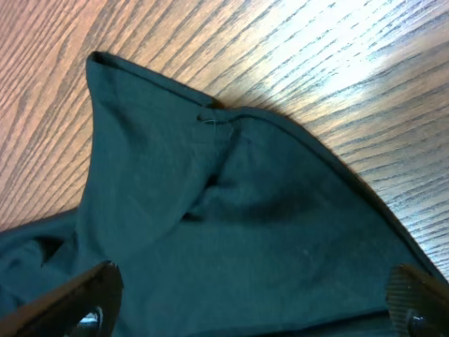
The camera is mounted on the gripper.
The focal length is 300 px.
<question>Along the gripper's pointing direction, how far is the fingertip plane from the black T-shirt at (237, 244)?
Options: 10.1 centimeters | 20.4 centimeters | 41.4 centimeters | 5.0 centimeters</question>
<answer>10.1 centimeters</answer>
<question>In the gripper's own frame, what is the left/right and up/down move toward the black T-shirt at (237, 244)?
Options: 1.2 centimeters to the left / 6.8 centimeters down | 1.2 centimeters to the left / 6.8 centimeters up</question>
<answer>1.2 centimeters to the left / 6.8 centimeters down</answer>
